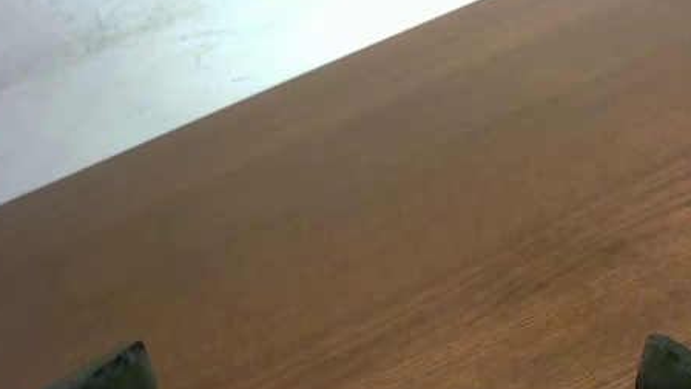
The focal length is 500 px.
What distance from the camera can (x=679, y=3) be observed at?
438 mm

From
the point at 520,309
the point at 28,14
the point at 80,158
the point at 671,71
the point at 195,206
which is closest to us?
the point at 520,309

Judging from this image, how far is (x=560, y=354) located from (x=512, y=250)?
7.5 cm

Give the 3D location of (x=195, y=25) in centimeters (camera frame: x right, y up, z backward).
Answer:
(-16.3, 18.5, -56.5)

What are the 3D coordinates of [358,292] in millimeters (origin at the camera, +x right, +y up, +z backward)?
(9, -62, -322)

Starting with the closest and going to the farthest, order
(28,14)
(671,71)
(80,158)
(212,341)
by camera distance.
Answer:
1. (212,341)
2. (671,71)
3. (28,14)
4. (80,158)

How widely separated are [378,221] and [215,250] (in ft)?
0.450

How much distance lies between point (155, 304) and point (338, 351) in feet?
0.546

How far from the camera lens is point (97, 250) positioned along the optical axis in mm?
477

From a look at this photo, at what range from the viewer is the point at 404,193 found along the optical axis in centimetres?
37.9

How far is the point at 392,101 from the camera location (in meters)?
0.492

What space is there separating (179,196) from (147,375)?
41.6 centimetres

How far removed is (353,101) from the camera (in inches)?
20.48

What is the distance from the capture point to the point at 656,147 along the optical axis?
31.7cm

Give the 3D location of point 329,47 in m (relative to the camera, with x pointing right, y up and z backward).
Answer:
(-0.018, 0.177, -0.605)

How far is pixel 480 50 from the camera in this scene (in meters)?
0.505

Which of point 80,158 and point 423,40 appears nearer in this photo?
point 423,40

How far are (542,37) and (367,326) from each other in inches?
13.68

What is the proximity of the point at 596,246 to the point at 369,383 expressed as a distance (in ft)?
0.497

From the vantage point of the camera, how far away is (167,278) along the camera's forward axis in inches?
16.00

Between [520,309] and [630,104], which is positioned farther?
[630,104]

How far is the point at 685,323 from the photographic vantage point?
22.7 centimetres

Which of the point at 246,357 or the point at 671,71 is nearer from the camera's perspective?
the point at 246,357
